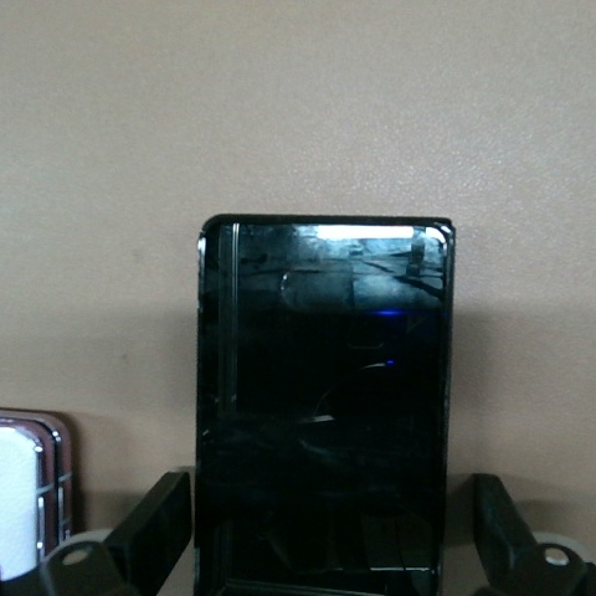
If the arms must not cross, with one working from the image's left and the other from its right, which object goes to the left arm, the long black phone near 325,410 or the pale lilac-white phone near 5,491? Answer in JSON. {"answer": "the pale lilac-white phone"}
Seen from the camera, in which direction would pushing the pale lilac-white phone near 5,491 sideways never bring it nearer to the long black phone near 325,410: right or left? Answer in JSON. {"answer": "left"}
